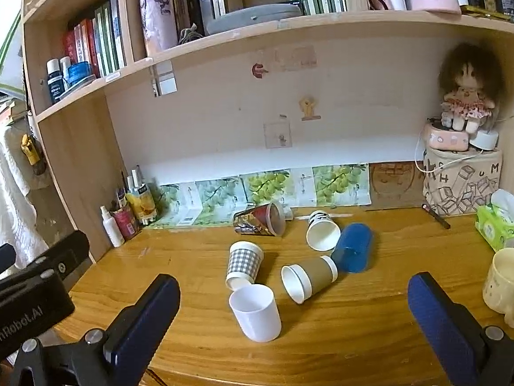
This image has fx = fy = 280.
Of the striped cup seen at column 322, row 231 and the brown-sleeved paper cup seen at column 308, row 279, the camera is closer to the brown-sleeved paper cup.
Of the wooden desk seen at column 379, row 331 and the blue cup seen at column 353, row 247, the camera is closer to the wooden desk.
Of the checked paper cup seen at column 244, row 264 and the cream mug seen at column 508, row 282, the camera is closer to the cream mug.
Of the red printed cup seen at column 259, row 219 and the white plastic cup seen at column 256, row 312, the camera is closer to the white plastic cup.
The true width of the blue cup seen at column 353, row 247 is 74 mm.
